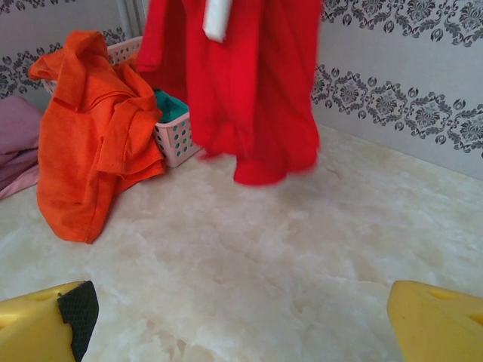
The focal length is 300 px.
Q: In the direction the gripper is pointing, how far off is the red t-shirt at <249, 90> in m?
A: ~0.098 m.
Q: In the direction the gripper is pointing, how far off is the dusty maroon t-shirt at <15, 142> in m?
A: ~0.318 m.
Q: Lateral offset, tool tip to the red t-shirt at <249, 90> in m?
A: 0.004 m to the right.
Q: What's the lateral misalignment of the dusty maroon t-shirt at <15, 142> relative to the jaws in m?
A: 0.308 m to the left.
Q: From the gripper's perspective, how far above or below its aim is the red t-shirt at <249, 90> in m?
A: 0.048 m up.
